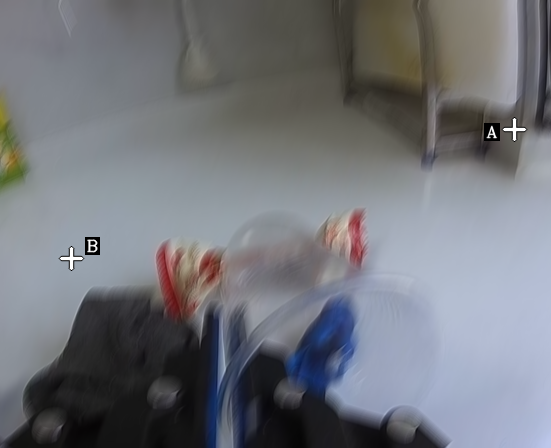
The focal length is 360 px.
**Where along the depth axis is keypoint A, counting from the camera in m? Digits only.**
0.281

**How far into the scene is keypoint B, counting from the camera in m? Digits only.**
0.271

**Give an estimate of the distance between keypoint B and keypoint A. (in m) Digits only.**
0.421

